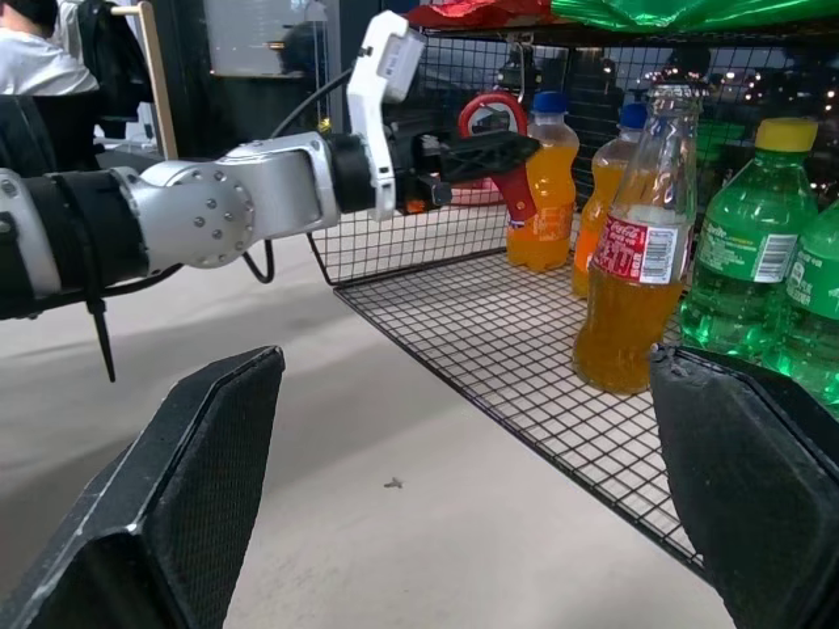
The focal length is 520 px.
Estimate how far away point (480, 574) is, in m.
0.21
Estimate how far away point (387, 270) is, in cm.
48.5
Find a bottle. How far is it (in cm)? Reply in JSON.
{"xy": [758, 215], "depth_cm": 30.6}
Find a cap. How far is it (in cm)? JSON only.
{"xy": [779, 134], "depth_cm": 29.4}
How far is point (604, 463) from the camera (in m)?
0.27
